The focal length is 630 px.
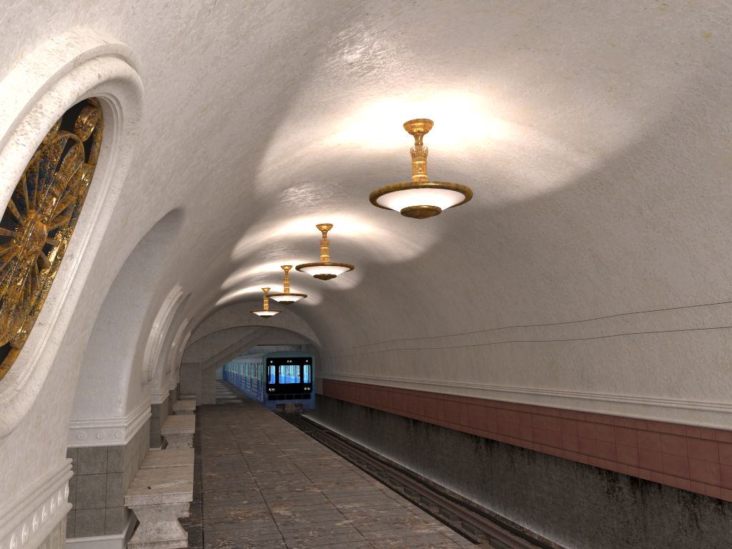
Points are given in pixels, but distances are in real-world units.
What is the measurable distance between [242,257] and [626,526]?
777cm

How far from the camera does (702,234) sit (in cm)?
581

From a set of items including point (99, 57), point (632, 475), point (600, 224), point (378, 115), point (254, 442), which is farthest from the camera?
point (254, 442)

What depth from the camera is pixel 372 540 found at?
6017 mm

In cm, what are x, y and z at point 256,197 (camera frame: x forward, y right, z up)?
(722, -124, 88)

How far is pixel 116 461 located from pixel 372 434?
1354cm

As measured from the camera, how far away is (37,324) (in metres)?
2.15

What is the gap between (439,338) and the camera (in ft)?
42.5

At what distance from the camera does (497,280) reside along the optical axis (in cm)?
965

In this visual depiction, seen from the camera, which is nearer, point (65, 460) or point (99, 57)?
point (99, 57)

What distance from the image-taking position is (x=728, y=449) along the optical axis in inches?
240

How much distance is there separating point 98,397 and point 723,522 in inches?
242

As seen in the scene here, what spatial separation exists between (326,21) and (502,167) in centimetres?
391

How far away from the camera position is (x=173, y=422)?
505 inches

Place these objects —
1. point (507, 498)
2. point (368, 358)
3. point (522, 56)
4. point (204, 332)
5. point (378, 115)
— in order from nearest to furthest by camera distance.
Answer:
point (522, 56) < point (378, 115) < point (507, 498) < point (368, 358) < point (204, 332)

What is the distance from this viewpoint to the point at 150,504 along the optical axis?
5856mm

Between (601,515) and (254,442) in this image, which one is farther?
(254,442)

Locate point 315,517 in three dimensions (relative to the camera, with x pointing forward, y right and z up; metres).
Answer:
(6.93, -0.55, -2.66)

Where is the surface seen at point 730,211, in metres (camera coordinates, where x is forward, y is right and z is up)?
(5.41, 3.11, 0.53)

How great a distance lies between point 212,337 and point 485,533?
56.2 ft

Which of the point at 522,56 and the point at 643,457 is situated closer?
the point at 522,56

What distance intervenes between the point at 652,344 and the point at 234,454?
781cm

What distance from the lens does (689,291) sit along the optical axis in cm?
629
